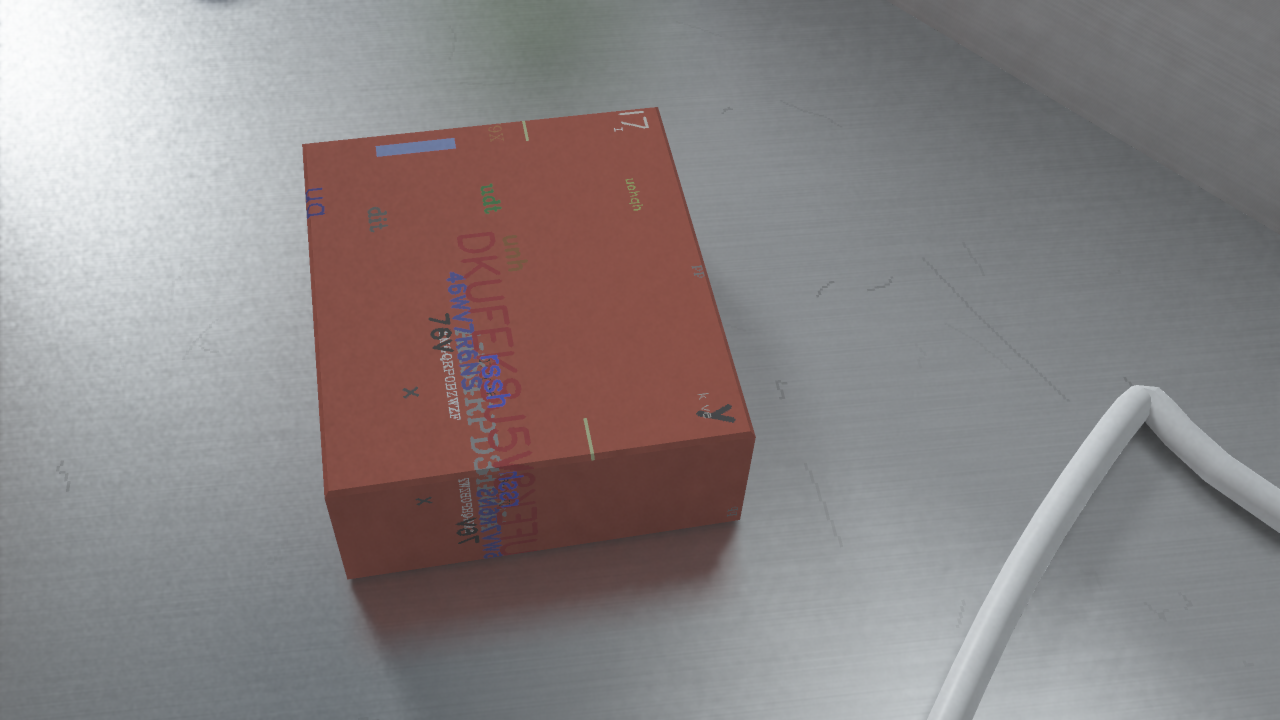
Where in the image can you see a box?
(515, 343)

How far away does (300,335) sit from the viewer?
0.270 metres

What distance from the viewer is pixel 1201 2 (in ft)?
0.916

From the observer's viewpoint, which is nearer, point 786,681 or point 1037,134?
point 786,681

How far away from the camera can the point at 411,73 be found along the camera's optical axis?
0.318m

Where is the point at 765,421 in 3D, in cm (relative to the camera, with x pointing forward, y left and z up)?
(26.1, -2.4, -1.2)

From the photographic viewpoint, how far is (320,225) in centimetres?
24.9

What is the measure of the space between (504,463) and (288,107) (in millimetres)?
132

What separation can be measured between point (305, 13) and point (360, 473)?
0.158 metres

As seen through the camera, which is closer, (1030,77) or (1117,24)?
(1117,24)

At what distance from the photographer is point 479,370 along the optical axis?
23.0 cm

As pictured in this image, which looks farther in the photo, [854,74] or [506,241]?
[854,74]

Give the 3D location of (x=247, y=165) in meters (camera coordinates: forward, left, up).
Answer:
(0.298, 0.087, 0.043)

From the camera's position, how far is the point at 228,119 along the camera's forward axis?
306 millimetres

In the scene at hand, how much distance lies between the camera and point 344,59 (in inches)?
12.61

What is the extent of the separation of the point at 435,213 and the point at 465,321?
0.088 feet

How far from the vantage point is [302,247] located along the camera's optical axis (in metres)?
0.284

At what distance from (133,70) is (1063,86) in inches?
8.61
